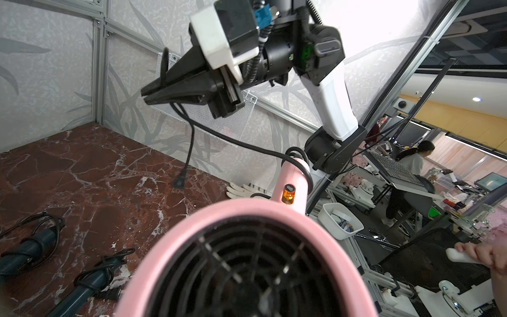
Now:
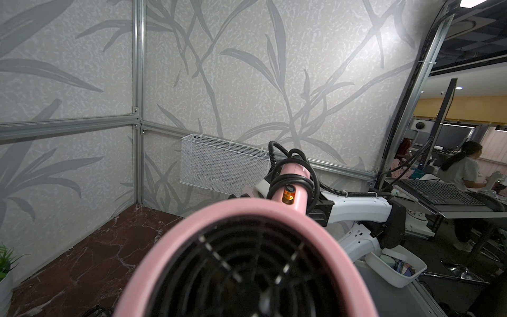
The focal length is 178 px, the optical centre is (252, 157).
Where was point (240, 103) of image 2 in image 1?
hidden
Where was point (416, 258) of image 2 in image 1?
[357, 220]
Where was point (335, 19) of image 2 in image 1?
out of view
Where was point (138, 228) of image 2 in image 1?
[96, 147]
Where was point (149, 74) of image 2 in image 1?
out of view
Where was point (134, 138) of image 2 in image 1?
[94, 39]
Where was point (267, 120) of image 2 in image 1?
hidden
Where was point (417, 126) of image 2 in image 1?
[400, 104]
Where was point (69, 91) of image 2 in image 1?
out of view
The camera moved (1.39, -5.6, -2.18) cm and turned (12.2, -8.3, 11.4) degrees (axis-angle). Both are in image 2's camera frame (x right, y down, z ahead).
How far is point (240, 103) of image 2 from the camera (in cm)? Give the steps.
In image 1: hidden, so can't triangulate
Depth by eye ≈ 72.6 cm
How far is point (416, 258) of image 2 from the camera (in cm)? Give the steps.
In image 1: (357, 220)
Lens distortion: small, but non-square pixels can throw off triangulation
Depth by eye ≈ 77.4 cm
